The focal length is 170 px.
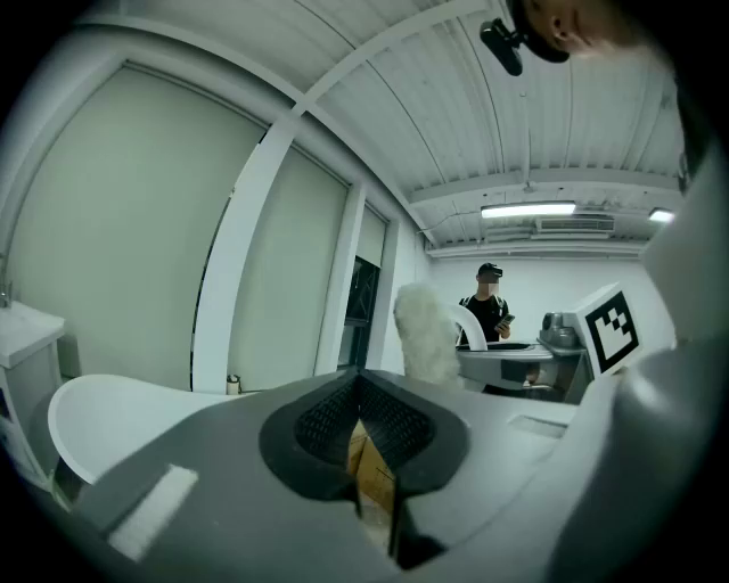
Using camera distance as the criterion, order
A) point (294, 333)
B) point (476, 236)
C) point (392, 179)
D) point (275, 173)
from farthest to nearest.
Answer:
point (476, 236) → point (392, 179) → point (294, 333) → point (275, 173)

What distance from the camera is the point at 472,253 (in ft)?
8.899

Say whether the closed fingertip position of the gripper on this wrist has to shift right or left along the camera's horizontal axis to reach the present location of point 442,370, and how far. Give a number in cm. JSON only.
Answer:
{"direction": "right", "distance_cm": 7.3}

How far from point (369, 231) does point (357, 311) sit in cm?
108.1

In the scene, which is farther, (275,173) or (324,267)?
(324,267)

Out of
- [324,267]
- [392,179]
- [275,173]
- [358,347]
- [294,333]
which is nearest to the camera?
[275,173]

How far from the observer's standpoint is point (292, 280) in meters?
1.308

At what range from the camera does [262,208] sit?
1.087 meters

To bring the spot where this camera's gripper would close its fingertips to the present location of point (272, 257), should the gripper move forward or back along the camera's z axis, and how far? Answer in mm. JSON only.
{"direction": "forward", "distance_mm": 1068}

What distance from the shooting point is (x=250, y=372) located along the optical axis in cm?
103.3

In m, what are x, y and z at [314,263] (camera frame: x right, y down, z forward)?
(-0.430, -0.237, 1.474)

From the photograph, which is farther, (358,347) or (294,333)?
(358,347)

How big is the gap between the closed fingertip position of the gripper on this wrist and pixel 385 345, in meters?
2.114

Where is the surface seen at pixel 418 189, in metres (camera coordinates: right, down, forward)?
(0.744, -1.367, 2.070)

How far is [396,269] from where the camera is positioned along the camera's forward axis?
2260mm

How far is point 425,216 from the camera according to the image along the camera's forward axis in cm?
258.4

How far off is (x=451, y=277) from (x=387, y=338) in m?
1.908

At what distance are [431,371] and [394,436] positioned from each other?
107mm

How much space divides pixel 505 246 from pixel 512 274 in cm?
61.6

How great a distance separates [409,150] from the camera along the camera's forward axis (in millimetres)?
1527

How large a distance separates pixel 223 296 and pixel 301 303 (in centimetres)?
62.1

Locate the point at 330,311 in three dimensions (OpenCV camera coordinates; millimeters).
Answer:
(-298, 193, 1539)

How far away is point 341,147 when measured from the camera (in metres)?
1.420

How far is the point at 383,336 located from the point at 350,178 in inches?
74.81

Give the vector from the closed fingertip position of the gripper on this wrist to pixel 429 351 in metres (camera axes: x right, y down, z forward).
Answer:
(0.061, 0.010, 0.056)

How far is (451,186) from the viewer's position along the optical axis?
1.792 m

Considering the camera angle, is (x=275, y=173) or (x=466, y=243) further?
(x=466, y=243)
